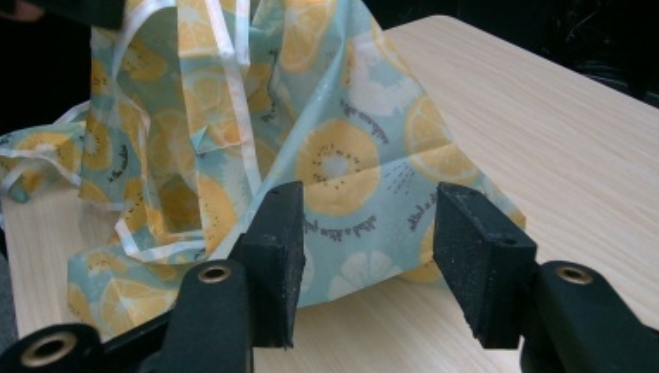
### Answer this for the image: the surface at 142,247 closer to the camera than the table seen at 577,154? Answer yes or no.
Yes

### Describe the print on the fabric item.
Yellow fruit slices with some lettering.

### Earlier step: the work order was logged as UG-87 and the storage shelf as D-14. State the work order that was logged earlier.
The work order logged earlier was UG-87.

### Find the distance between the surface at 490,68 and the camera. I need it in millimetres. A rough figure will do.
465 mm

### Distance from camera: which is greater, the surface at 332,304 or the surface at 428,208?
The surface at 332,304

### What's the distance between the table seen at 577,154 and the surface at 332,304? I need it in millimetres. A rough figure will do.
279 mm

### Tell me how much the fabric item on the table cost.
Can't tell from the photo.

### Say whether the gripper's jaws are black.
Yes, they are.

